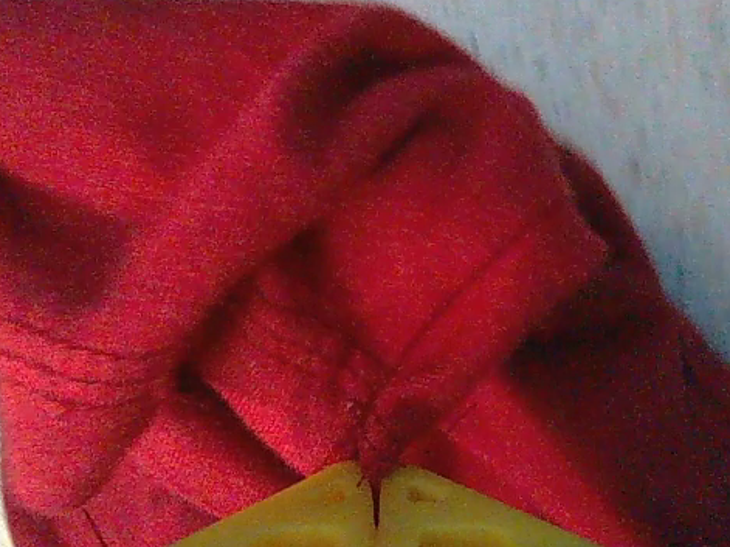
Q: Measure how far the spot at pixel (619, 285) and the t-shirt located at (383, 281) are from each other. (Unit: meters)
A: 0.051 metres
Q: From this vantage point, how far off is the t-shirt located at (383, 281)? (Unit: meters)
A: 0.091 metres
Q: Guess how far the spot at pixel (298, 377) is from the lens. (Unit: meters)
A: 0.094 metres
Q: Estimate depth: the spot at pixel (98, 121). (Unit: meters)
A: 0.086 metres
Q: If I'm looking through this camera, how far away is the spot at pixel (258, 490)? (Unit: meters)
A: 0.120 metres
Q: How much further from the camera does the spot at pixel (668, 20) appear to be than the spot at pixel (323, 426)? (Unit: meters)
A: 0.039 metres
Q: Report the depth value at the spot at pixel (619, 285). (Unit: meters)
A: 0.115 metres
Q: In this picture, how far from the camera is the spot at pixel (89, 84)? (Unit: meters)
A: 0.086 metres
